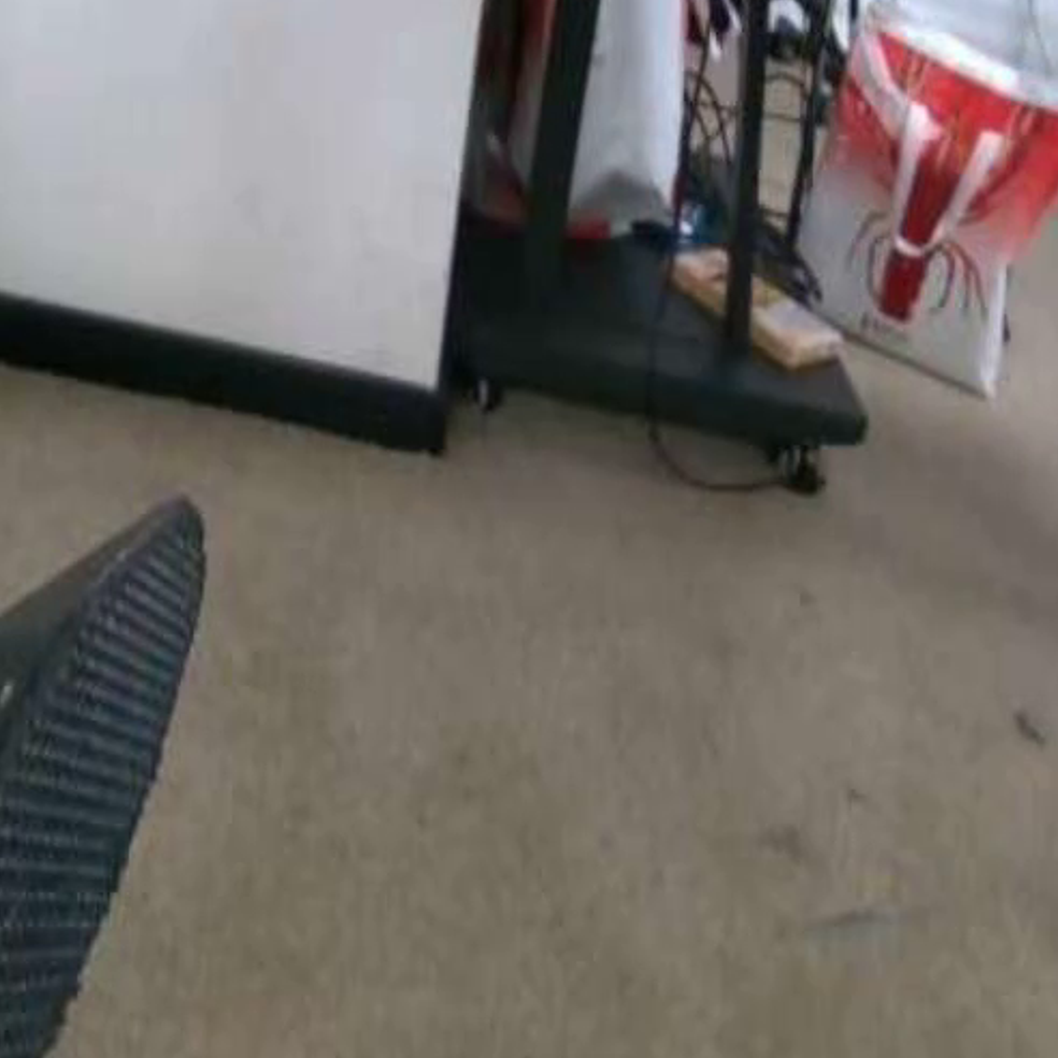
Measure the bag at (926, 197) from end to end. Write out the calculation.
Physical size ≈ 25.5 cm
Endpoints: (822, 160), (1030, 235)
Apparent size = √((1030 − 822)² + (235 − 160)²) = 221 px
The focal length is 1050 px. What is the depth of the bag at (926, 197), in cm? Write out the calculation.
Distance from the camera = focal length × physical size ÷ apparent size = 1050 × 25.5 ÷ 221 = 121.2 cm
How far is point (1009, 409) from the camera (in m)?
1.30
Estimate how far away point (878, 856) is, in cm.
68.0
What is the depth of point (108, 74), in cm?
80.3
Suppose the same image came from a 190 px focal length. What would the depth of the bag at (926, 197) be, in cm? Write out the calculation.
Distance from the camera = focal length × physical size ÷ apparent size = 190 × 25.5 ÷ 221 = 21.9 cm
